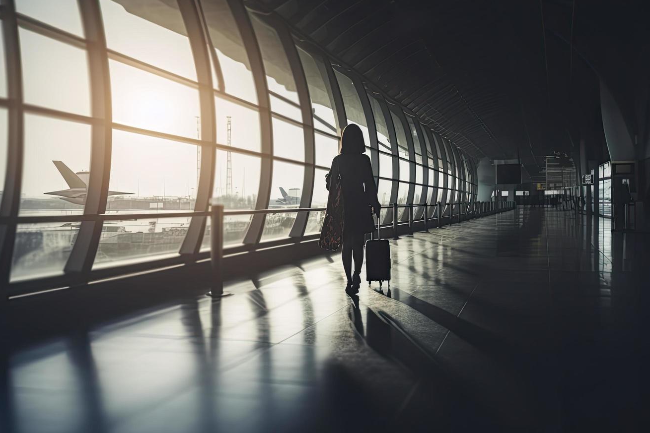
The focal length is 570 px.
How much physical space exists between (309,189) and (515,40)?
11.0 metres

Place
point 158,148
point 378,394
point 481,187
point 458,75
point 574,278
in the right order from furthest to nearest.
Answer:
point 481,187 > point 158,148 > point 458,75 > point 574,278 > point 378,394

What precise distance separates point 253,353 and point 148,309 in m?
2.22

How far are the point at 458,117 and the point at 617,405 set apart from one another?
31057 millimetres

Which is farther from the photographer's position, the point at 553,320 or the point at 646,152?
the point at 646,152

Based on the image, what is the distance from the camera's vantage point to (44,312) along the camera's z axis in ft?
17.1

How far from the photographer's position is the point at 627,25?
57.2 ft

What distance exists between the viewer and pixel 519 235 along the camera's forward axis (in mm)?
17919

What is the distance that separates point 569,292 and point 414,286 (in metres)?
1.75

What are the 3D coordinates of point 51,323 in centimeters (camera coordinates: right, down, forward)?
(-241, 95, 501)

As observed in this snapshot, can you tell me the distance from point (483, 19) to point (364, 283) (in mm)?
12132

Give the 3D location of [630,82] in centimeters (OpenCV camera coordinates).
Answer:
(1256, -554, 2379)

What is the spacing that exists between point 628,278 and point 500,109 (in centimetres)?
2780

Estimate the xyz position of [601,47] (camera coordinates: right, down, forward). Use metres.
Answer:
(9.73, -5.94, 20.33)

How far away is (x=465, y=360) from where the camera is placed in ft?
11.9

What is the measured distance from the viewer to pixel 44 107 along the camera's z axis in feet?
18.8

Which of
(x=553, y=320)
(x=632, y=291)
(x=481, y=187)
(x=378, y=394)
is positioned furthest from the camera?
(x=481, y=187)

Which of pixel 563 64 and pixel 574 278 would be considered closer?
pixel 574 278

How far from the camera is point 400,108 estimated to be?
2396 cm

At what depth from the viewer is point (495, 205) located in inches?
2392

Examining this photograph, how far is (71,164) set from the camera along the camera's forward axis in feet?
171

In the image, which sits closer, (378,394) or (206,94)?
(378,394)

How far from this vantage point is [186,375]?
3375mm
